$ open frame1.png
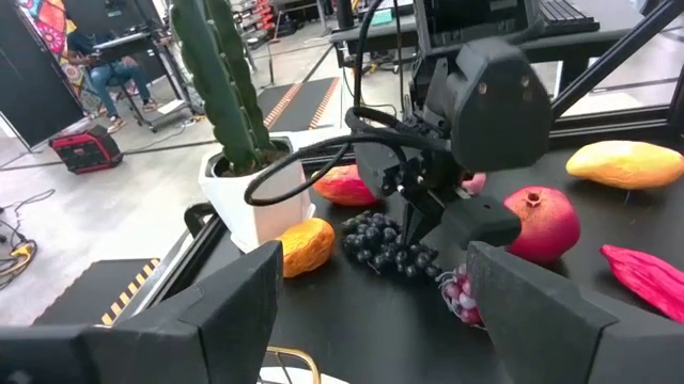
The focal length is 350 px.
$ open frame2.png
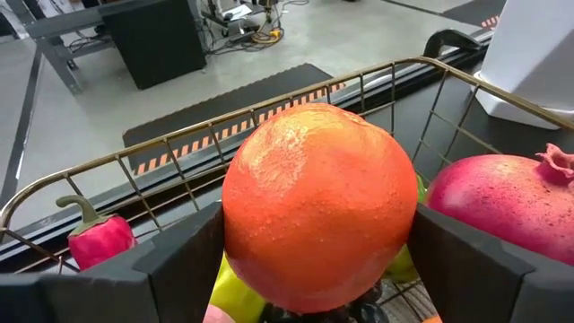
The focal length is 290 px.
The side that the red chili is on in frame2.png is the left.
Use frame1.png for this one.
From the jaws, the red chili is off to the right as seen in the photo.
